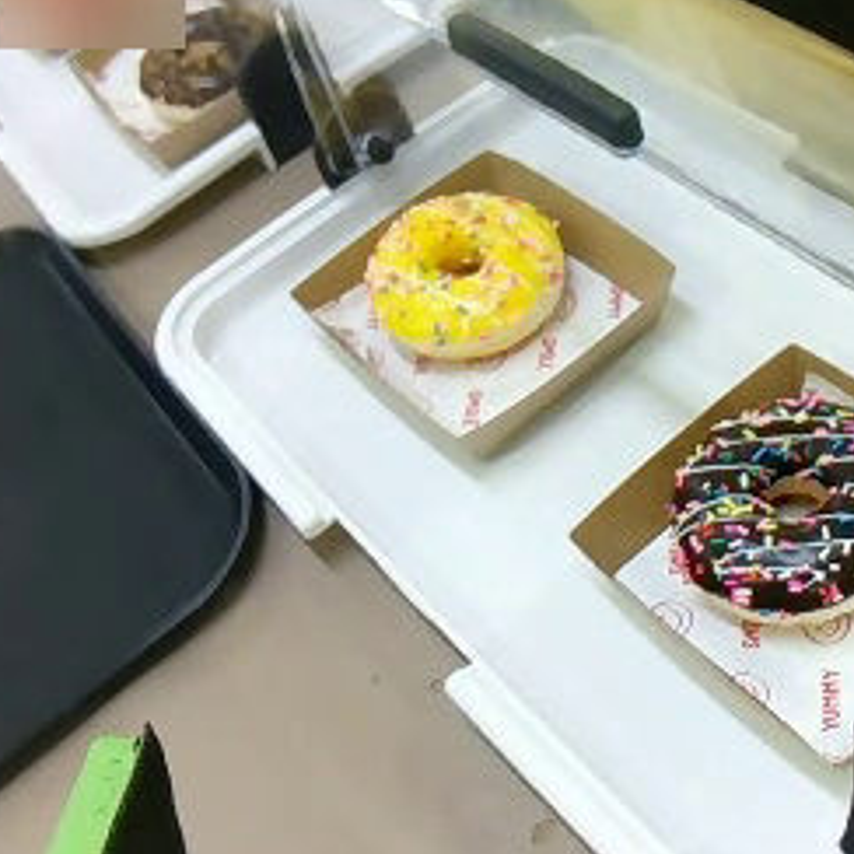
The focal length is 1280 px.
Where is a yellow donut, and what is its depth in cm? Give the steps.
Position in the image: (470, 274)
Edges: (370, 290), (561, 262)
Apparent size = sqrt((561 - 370)**2 + (290 - 262)**2) = 193 px
Real size ~ 8.7 cm
Depth = focal length * real size / apparent size = 1280 * 8.7 / 193 = 57.7 cm
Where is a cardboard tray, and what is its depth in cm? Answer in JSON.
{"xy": [596, 239], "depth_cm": 59.6}
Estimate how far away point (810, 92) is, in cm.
41.2
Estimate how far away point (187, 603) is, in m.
0.540
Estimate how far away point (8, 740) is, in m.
0.511
